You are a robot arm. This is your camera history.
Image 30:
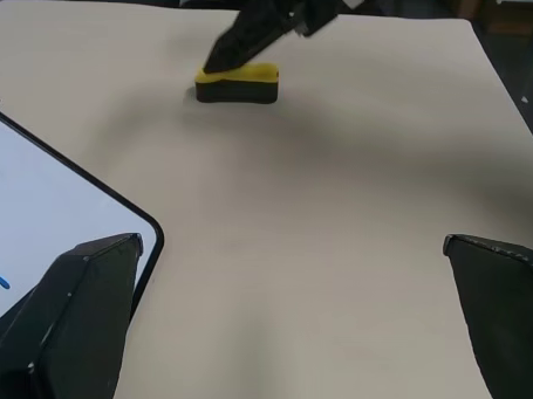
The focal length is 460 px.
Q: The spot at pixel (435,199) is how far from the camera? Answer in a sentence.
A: The estimated depth of the spot at pixel (435,199) from the camera is 30.6 cm.
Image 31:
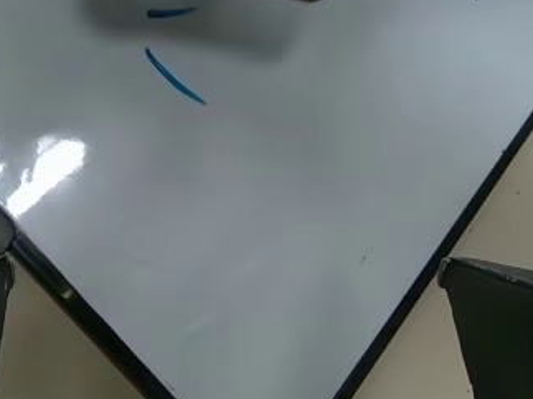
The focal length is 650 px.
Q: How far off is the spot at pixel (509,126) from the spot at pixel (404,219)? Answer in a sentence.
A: The straight-line distance between the spot at pixel (404,219) and the spot at pixel (509,126) is 7.5 cm.
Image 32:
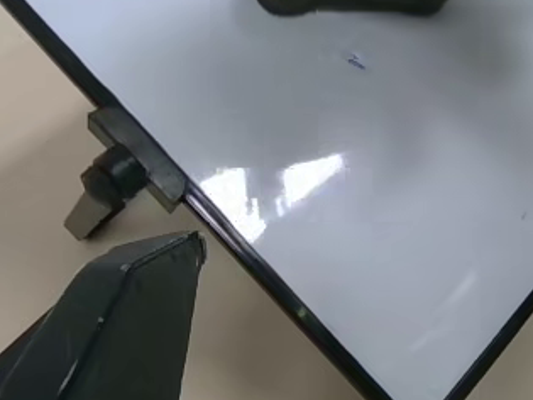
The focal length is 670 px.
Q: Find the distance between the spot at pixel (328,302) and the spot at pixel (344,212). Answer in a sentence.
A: In the real scene, the spot at pixel (328,302) and the spot at pixel (344,212) are separated by 2.7 cm, point to point.
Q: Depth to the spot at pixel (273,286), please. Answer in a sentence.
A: The z-distance from the camera to the spot at pixel (273,286) is 18.5 cm.
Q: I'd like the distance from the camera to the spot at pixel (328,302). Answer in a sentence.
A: The camera is separated from the spot at pixel (328,302) by 18.6 cm.
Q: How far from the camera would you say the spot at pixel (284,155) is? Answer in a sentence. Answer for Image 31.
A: The spot at pixel (284,155) lies at roughly 19.6 cm from the camera.
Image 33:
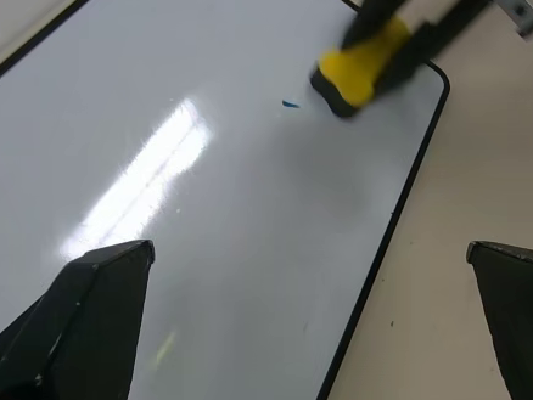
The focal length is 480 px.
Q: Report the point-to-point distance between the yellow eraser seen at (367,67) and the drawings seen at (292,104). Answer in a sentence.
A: From the yellow eraser seen at (367,67) to the drawings seen at (292,104) it is 4.6 cm.
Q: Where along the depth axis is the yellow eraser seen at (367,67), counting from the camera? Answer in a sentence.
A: The image puts the yellow eraser seen at (367,67) at a depth of 26.5 cm.
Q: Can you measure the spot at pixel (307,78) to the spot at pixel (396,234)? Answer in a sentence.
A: The spot at pixel (307,78) and the spot at pixel (396,234) are 10.3 cm apart.
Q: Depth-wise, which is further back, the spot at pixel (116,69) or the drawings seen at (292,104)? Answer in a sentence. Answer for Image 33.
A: In terms of distance to the camera, between the spot at pixel (116,69) and the drawings seen at (292,104) the larger belongs to the drawings seen at (292,104).
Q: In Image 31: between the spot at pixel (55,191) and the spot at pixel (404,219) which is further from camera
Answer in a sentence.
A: Between the spot at pixel (55,191) and the spot at pixel (404,219), the object deeper in the scene is the spot at pixel (404,219).
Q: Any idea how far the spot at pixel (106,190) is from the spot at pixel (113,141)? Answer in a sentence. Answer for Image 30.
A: The Euclidean distance from the spot at pixel (106,190) to the spot at pixel (113,141) measures 14.2 cm.
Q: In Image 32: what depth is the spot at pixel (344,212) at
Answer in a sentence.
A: The spot at pixel (344,212) lies at roughly 19.5 cm from the camera.
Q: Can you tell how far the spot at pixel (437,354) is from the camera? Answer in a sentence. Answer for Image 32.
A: The camera is separated from the spot at pixel (437,354) by 18.7 cm.
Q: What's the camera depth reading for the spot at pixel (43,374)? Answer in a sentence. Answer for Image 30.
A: The camera sees the spot at pixel (43,374) at a depth of 5.8 cm.
